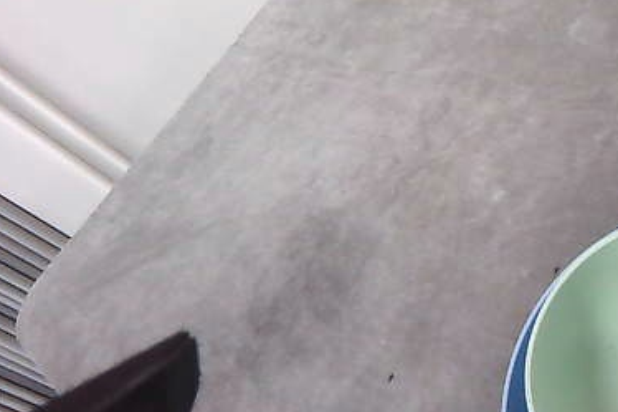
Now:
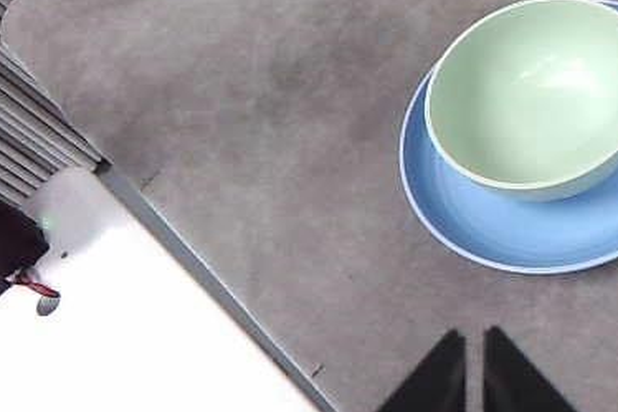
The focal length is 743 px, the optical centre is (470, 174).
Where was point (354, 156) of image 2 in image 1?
[332, 399]
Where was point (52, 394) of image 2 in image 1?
out of view
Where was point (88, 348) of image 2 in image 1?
out of view
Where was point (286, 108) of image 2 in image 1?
[265, 357]
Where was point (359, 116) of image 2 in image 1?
[335, 351]
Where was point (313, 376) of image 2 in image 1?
out of view
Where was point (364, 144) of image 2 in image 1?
[341, 383]
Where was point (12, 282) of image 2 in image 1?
out of view
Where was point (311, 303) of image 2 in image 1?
out of view
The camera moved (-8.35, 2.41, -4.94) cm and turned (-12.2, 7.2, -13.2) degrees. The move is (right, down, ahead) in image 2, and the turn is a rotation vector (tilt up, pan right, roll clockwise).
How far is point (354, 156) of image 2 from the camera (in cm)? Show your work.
Match in image 1: (332, 399)
Lens distortion: small
Corrected for the turn = (332, 399) rotated by (12.2, -7.2, 13.2) degrees = (210, 193)
Shift in x = 210 - 354 = -144 px
Pixels from centre = 210 - 470 = -260 px
Depth = (focal length * move right - pixels from centre * move ahead) / shift = (743 * (-8.35) - (-260) * (-4.94)) / (-144) = (-6204.05 - 1284.4) / (-144) = -7488.45 / (-144) = 52.0 cm
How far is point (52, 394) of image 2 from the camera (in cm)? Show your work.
Match in image 1: out of view, so can't triangulate
Estimated depth: about 49.2 cm
